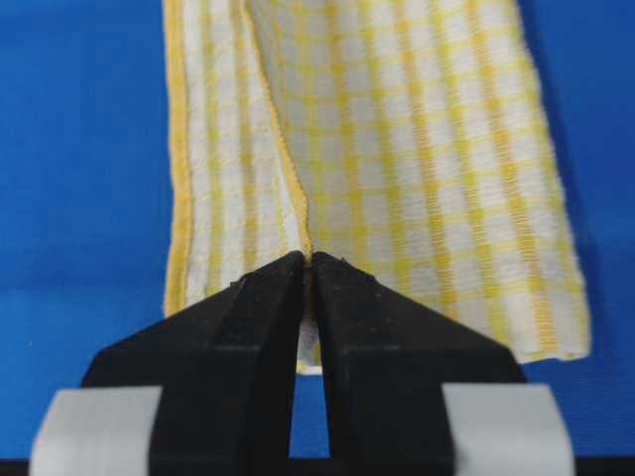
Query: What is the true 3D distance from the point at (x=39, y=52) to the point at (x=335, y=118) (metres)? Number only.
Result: 0.15
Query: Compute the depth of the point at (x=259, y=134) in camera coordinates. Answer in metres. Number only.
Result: 0.24
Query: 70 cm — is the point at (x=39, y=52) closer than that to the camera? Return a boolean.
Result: true
